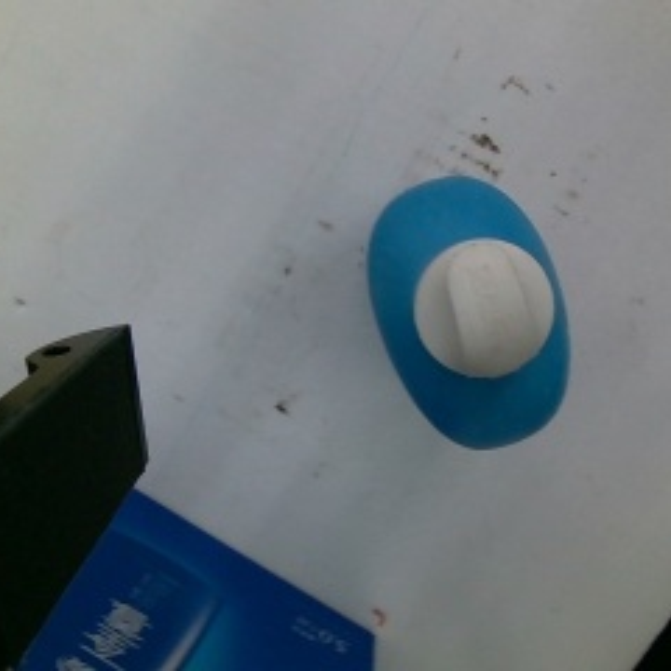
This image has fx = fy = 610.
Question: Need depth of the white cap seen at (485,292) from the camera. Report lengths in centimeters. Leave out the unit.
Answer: 13.1

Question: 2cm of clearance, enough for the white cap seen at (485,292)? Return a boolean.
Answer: false

